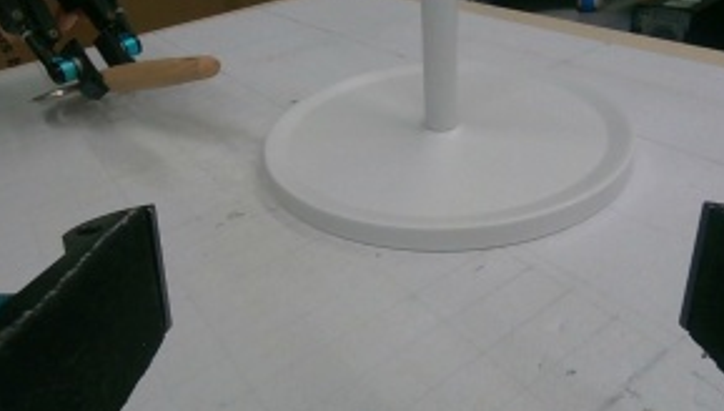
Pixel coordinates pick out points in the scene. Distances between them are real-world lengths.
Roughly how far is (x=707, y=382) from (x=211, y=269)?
0.193 m

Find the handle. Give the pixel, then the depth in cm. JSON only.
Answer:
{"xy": [169, 73], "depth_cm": 34.9}

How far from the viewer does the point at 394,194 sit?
261 mm

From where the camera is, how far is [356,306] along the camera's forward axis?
0.707ft

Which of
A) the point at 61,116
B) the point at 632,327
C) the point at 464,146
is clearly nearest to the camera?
the point at 632,327

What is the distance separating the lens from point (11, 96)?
0.480m

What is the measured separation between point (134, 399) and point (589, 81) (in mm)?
344

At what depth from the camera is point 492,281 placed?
220 millimetres

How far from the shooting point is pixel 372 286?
0.224m

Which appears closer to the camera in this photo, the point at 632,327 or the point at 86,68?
the point at 632,327

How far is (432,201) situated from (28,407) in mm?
206

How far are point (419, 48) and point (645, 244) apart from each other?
30.0 cm

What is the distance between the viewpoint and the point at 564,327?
0.643 feet

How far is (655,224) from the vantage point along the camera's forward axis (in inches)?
9.48

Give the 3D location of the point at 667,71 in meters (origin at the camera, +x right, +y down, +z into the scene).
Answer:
(0.216, -0.095, 0.381)

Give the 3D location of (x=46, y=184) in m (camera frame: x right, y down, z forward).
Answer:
(-0.192, -0.013, 0.331)

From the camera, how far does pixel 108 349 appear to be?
0.253 ft

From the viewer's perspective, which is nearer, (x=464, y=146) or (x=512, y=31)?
(x=464, y=146)
